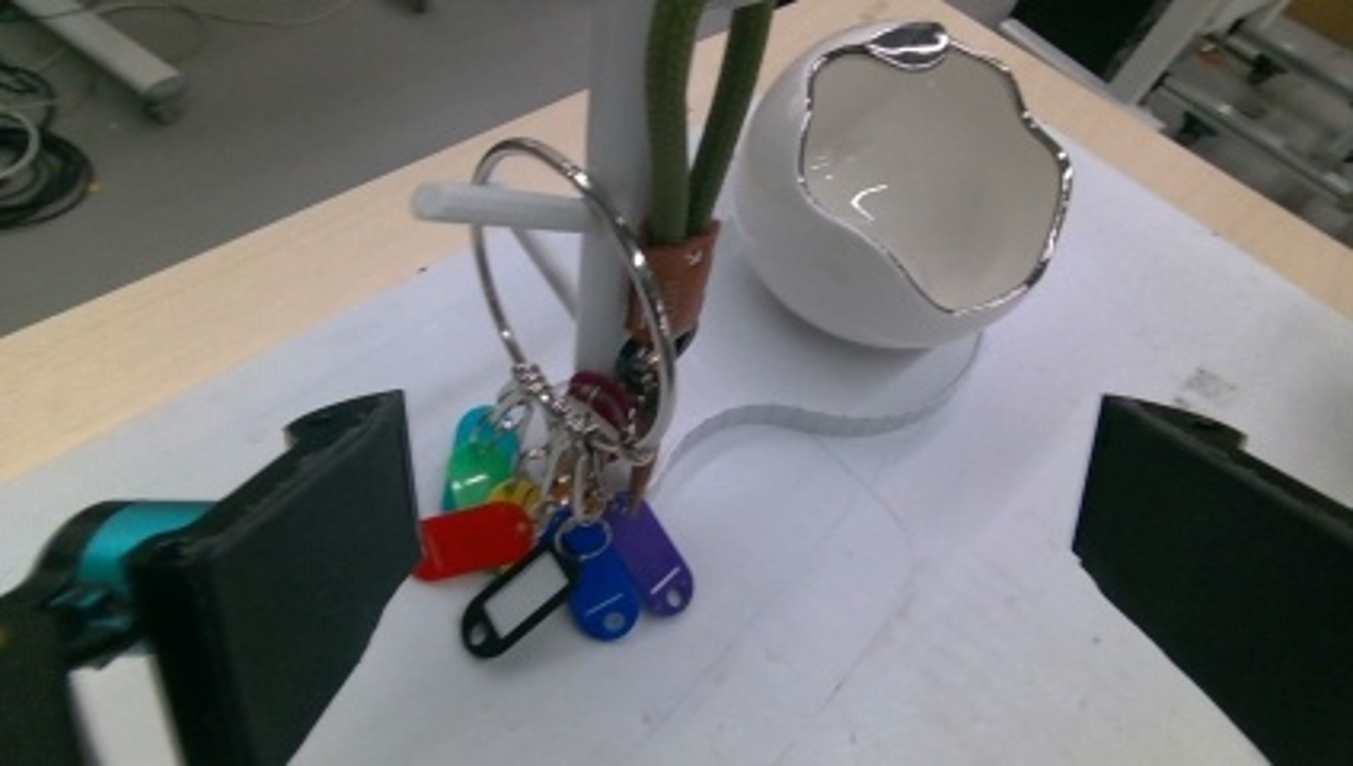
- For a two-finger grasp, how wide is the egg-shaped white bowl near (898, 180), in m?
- About 0.122 m
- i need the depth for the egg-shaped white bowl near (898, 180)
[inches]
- About 12.7 in
